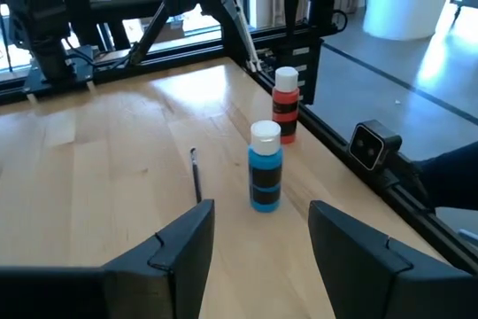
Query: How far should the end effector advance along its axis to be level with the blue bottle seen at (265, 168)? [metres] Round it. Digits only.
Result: 0.16
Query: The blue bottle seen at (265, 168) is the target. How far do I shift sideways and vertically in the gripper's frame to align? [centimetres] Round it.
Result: 2 to the right, 4 down
